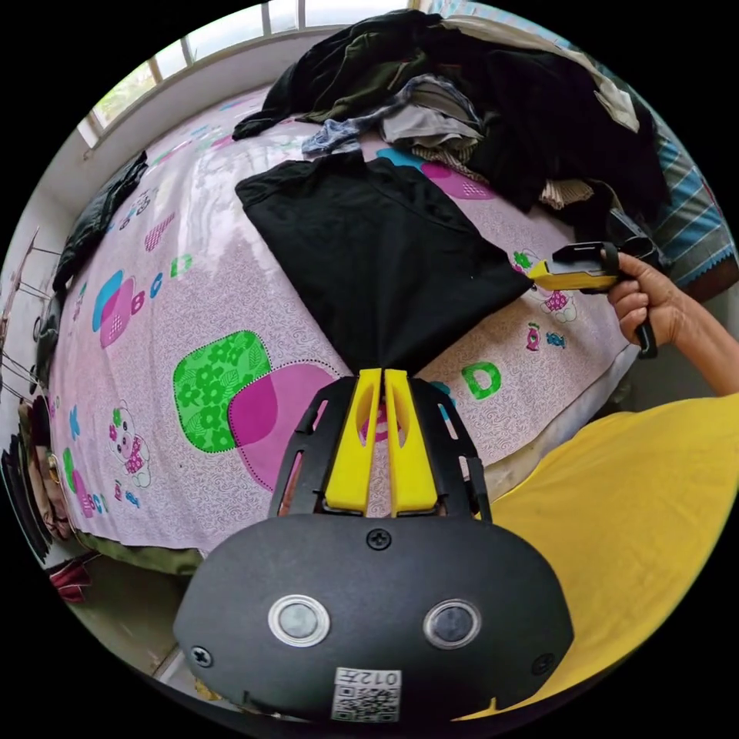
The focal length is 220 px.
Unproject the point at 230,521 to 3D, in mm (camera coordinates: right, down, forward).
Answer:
(-198, 202, 221)

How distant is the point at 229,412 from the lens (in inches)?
9.83

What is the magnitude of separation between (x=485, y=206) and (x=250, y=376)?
0.557m

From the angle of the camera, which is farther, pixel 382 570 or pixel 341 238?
pixel 341 238

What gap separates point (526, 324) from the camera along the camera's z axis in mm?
305

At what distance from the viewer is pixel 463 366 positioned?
28.1 centimetres

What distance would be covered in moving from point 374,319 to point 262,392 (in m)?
0.170

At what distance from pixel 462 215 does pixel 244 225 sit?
396 millimetres

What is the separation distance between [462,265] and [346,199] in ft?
0.751

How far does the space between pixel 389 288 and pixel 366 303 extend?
0.125 feet

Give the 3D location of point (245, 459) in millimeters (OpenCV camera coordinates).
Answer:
(-167, 110, 245)

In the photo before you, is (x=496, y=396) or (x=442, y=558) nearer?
(x=442, y=558)

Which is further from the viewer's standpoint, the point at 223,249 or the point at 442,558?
the point at 223,249

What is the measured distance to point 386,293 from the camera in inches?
10.86

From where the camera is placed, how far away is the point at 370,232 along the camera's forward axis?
0.975 feet

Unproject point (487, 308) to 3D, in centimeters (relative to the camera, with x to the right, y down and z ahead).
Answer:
(16.5, -9.7, 27.9)

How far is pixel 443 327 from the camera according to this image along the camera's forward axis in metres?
0.267

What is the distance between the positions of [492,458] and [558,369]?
20.7 centimetres

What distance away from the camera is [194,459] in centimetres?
22.9

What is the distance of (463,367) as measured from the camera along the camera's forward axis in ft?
0.921

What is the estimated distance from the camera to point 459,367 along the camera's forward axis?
28.0 centimetres
